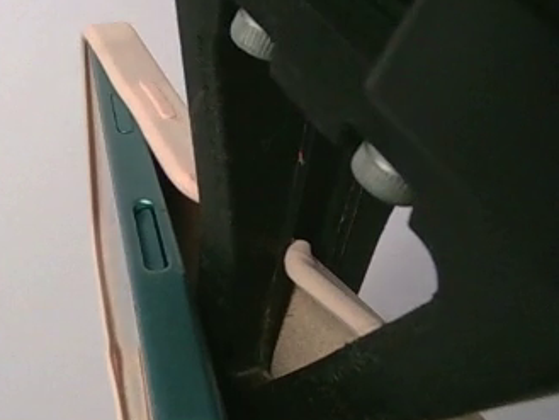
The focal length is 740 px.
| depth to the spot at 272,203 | 4 in |
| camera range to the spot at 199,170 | 4 in |
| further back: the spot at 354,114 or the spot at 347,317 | the spot at 347,317 |
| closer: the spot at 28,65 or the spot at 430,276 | the spot at 28,65 |
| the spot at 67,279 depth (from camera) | 16 in |
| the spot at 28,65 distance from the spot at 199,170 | 12 in |
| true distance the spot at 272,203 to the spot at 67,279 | 13 in |
